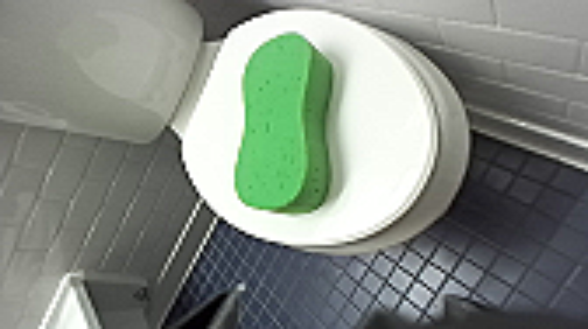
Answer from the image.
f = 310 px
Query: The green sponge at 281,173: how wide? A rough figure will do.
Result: roughly 10 centimeters
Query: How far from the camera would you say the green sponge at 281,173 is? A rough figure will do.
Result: roughly 37 centimeters
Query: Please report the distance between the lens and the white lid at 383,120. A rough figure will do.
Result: roughly 37 centimeters
